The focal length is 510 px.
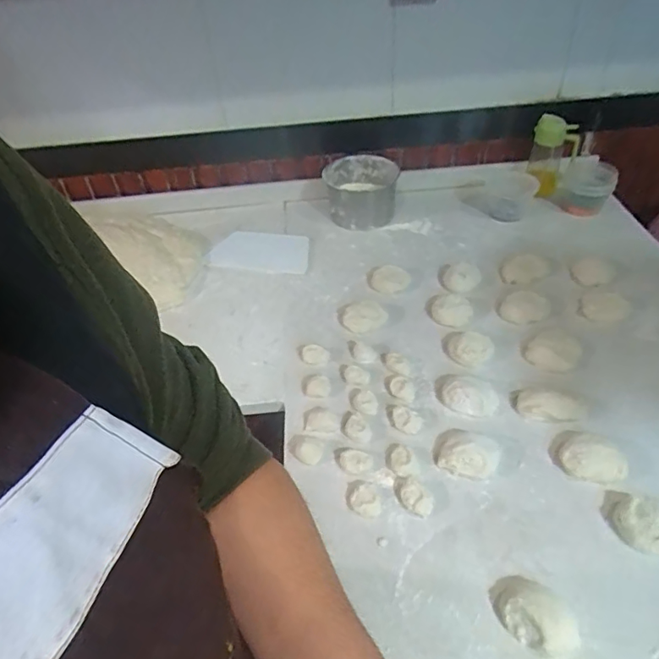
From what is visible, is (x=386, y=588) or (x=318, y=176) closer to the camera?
(x=386, y=588)

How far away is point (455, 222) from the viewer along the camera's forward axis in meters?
1.241

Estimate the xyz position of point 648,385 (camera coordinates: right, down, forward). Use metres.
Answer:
(0.524, 0.092, 0.842)

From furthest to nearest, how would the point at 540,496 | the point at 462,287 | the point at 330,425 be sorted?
the point at 462,287, the point at 330,425, the point at 540,496

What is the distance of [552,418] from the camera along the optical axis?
77.6 centimetres

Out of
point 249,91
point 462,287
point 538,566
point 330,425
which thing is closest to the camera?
point 538,566

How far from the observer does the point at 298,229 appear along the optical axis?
127.1cm

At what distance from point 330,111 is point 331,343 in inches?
23.04

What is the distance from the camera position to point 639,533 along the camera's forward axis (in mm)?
636

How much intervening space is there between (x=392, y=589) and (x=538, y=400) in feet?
1.177

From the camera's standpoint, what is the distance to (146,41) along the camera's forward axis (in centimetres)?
109.5

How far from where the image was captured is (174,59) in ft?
3.679

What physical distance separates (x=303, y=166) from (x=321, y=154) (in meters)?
0.056

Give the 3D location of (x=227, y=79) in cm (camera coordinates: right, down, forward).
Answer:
(-22.7, -56.0, 114.8)

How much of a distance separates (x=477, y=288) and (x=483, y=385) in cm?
26.6

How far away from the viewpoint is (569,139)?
1.216 metres

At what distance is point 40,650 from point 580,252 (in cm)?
118.8

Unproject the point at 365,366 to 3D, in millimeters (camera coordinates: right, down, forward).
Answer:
(62, 65, 889)

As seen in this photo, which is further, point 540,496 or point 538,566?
point 540,496

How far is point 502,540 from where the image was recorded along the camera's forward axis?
65.6 cm

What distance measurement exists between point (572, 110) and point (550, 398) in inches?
35.76

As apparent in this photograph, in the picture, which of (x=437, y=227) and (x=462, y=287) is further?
(x=437, y=227)

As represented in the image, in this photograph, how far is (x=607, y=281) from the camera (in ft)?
3.379
